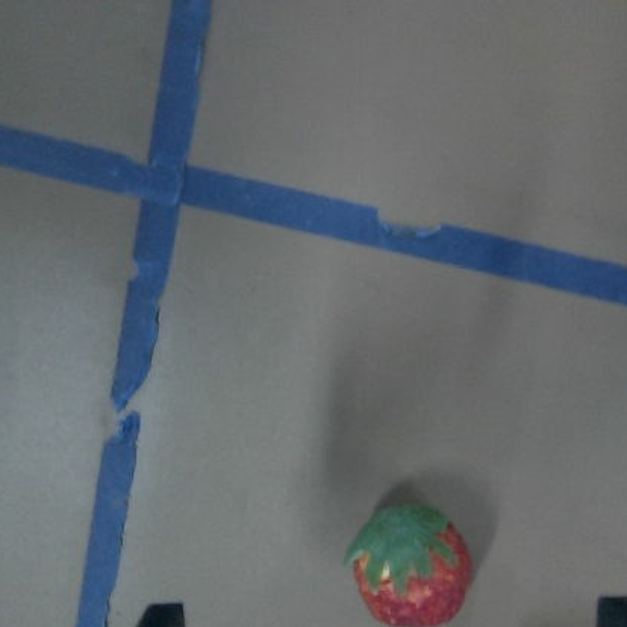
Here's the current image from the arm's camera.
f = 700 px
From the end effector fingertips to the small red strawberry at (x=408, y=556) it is 2.2 centimetres.
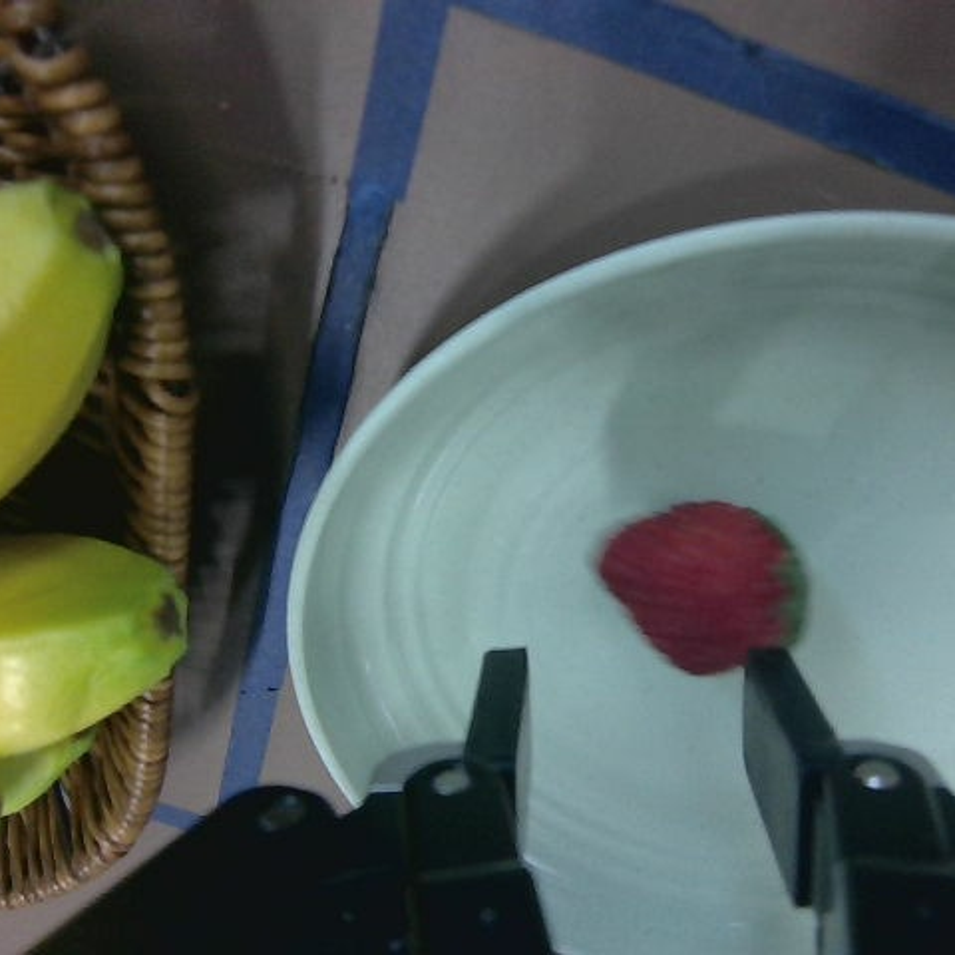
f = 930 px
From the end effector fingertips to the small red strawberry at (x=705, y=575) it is 3.1 centimetres.
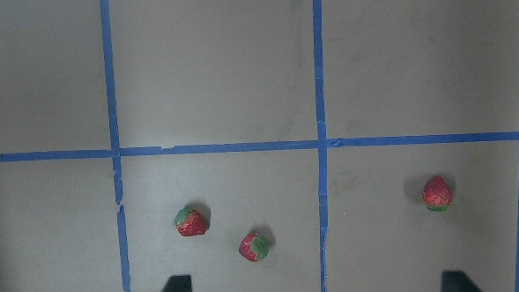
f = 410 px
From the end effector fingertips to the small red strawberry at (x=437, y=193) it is 34.1 centimetres.
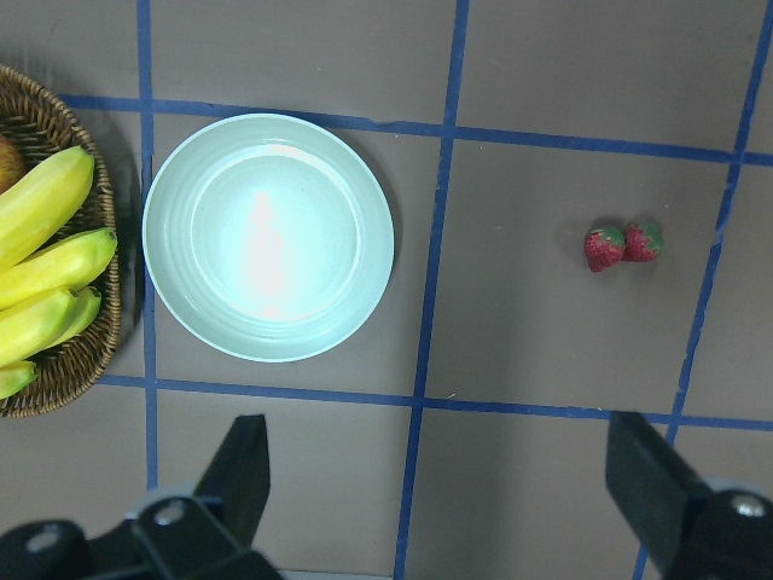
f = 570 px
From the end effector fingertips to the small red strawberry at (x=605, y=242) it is 34.0 centimetres.
